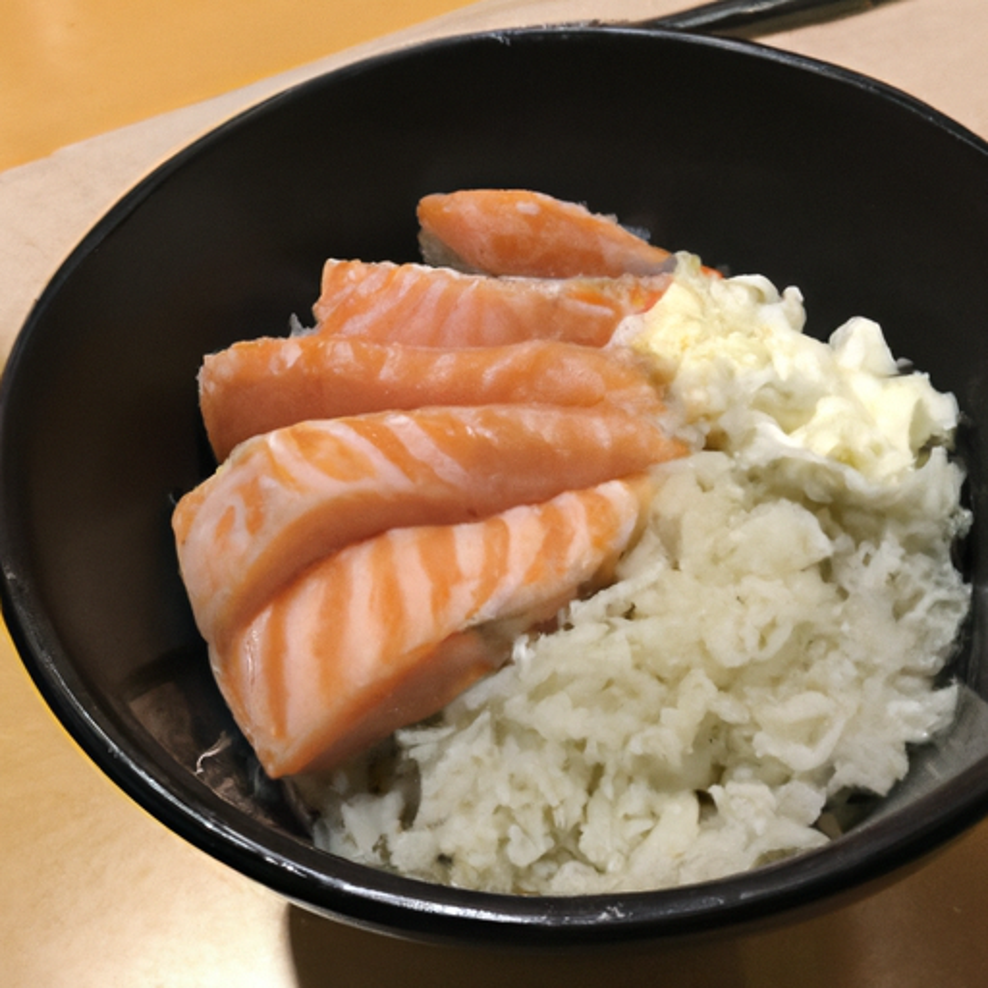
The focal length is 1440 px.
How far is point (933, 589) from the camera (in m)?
0.238
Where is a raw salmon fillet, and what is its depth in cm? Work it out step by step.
Pixel: (384, 487)
Opposite edges: (176, 545), (651, 421)
Apparent size = sqrt((651 - 176)^2 + (545 - 421)^2) = 491 px
True size ≈ 7.8 cm
Distance from the camera = focal length * true size / apparent size = 1440 * 7.8 / 491 = 22.9 cm
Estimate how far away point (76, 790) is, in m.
0.260
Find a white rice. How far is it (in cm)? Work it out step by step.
Pixel: (705, 631)
Opposite edges: (491, 886), (925, 383)
Apparent size = sqrt((925 - 491)^2 + (886 - 383)^2) = 664 px
True size ≈ 10.5 cm
Distance from the camera = focal length * true size / apparent size = 1440 * 10.5 / 664 = 22.8 cm
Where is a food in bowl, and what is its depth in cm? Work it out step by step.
Pixel: (633, 622)
Opposite edges: (205, 633), (963, 529)
Apparent size = sqrt((963 - 205)^2 + (633 - 529)^2) = 765 px
True size ≈ 12.1 cm
Distance from the camera = focal length * true size / apparent size = 1440 * 12.1 / 765 = 22.8 cm
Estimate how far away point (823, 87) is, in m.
0.266
